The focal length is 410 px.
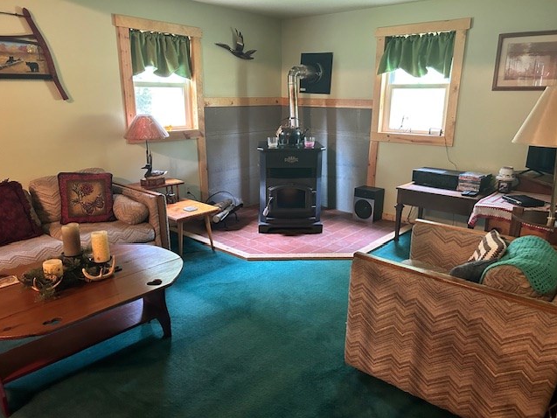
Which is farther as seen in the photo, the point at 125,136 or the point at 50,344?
the point at 125,136

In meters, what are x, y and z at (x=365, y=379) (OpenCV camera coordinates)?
(0.46, 0.90, 2.20)

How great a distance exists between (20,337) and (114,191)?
2.18 m

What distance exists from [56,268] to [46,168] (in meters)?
1.78

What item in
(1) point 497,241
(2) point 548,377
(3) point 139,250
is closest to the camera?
(2) point 548,377

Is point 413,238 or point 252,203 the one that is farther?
point 252,203

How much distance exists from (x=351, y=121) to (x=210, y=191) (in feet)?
6.25

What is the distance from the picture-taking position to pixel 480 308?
5.75ft

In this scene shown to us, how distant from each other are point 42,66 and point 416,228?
10.5 feet

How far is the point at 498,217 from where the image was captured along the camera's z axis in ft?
10.8

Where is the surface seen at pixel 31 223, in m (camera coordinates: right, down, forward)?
(-1.87, 0.11, 3.13)

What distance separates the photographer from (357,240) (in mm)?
4247

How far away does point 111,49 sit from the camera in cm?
378

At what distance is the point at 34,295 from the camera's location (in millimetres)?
2081

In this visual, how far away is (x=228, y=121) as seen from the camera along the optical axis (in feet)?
16.3

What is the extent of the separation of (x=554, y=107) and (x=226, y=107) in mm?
3580

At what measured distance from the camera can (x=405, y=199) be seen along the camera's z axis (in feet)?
13.6

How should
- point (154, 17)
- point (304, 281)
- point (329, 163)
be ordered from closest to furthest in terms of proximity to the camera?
point (304, 281) → point (154, 17) → point (329, 163)

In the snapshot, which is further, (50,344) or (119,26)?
(119,26)

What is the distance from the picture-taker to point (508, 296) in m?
1.69

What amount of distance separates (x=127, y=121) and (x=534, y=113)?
3386 mm

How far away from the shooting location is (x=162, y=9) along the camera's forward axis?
408 cm

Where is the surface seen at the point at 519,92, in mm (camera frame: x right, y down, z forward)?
(2232, -1080, 3830)
